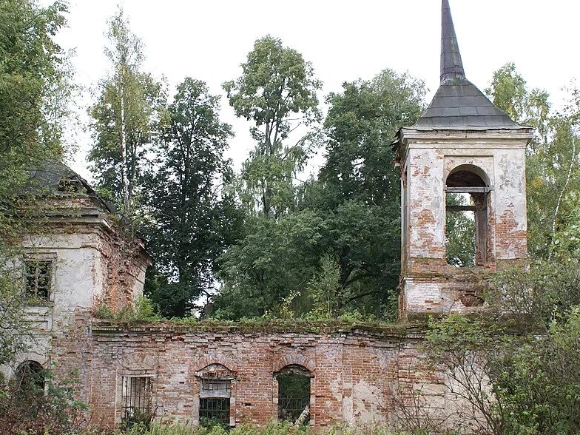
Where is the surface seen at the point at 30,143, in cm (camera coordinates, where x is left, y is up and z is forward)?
(517, 147, 1524)

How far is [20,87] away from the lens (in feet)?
46.6

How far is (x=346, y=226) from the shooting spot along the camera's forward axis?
26920mm

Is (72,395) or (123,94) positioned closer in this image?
(72,395)

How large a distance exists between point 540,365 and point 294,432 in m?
4.24

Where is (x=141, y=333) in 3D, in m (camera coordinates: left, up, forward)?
(3.37, -2.63, 17.53)

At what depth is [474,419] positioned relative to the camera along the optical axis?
1490 cm

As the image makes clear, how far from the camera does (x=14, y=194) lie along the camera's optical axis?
50.6ft

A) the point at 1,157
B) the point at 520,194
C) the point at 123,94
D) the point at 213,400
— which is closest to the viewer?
the point at 1,157

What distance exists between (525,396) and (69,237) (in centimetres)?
1140

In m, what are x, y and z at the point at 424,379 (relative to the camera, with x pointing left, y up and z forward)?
(-2.80, -3.39, 16.42)

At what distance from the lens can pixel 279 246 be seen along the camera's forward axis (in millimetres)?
26920

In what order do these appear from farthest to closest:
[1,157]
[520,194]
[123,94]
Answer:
[123,94] → [520,194] → [1,157]

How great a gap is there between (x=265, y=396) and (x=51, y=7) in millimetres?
9679

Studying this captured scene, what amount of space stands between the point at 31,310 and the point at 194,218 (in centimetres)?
1316

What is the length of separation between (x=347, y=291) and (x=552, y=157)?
1060 cm

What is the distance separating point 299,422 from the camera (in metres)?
16.4

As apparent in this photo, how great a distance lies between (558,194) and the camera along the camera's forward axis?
28.7 metres

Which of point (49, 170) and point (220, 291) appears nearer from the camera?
point (49, 170)

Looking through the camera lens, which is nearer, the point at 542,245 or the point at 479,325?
the point at 479,325

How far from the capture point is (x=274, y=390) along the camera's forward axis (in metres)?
17.0

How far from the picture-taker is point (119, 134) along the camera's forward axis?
2843 cm

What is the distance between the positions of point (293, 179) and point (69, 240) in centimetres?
1407
